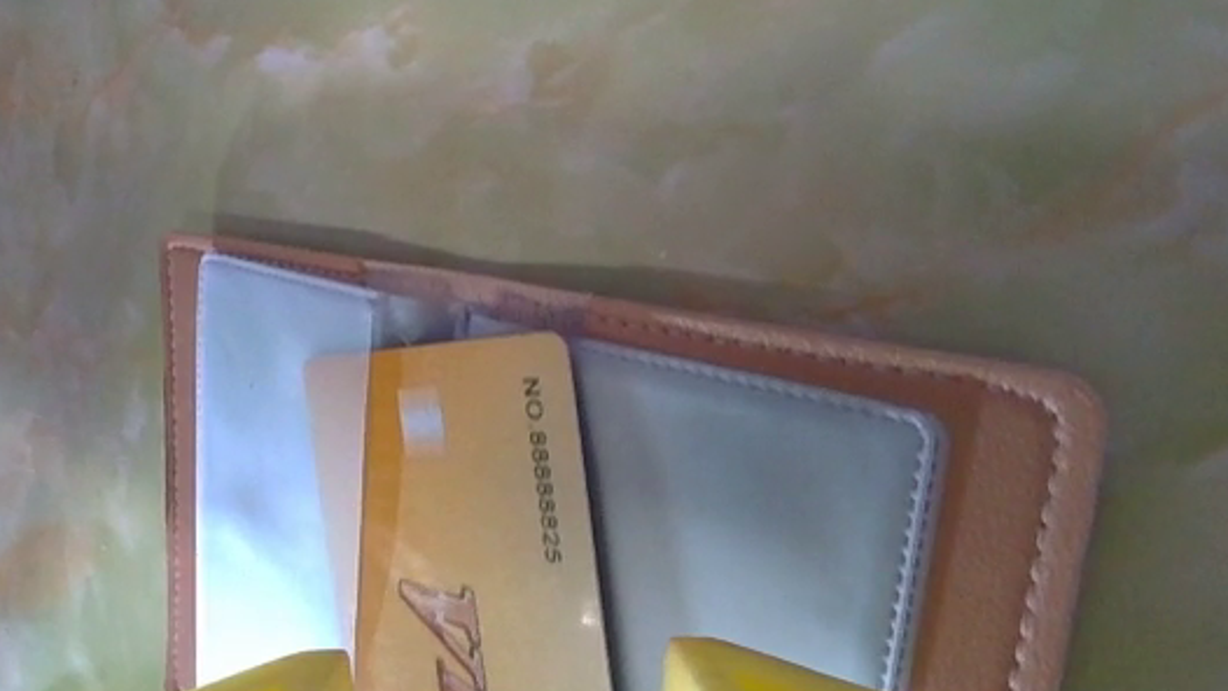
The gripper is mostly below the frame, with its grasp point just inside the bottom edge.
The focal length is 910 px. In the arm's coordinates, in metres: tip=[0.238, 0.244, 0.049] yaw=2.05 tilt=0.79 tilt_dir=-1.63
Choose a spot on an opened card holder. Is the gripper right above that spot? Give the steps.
Opened card holder: pixel (998, 493)
Where the gripper would land: (662, 601)
Gap right in the image ≈ 0.037 m
Gap up in the image ≈ 0.018 m
Image right, in the arm's axes = (cos(yaw), sin(yaw)) = (cos(2.05), sin(2.05)) = (-0.461, 0.887)
Image up, in the arm's axes = (-sin(yaw), cos(yaw)) = (-0.887, -0.461)
Move = gap right · image right + gap up · image up = 0.037 · (-0.461, 0.887) + 0.018 · (-0.887, -0.461) = (-0.033, 0.025) m
Target = tip + move = (0.238, 0.244) + (-0.033, 0.025) = (0.205, 0.269) m
Length of the move = √((-0.033)² + 0.025²) = 0.041 m
Lined up (within 0.02 m)? 0.041 ≥ 0.02, so no
